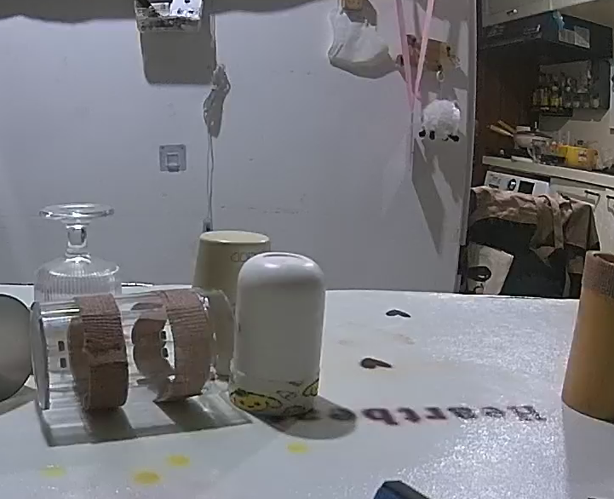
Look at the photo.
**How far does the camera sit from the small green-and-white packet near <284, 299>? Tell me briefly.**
I can't see the small green-and-white packet here.

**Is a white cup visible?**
yes

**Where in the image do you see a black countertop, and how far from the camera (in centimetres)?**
I don't see the black countertop anywhere in the frame.

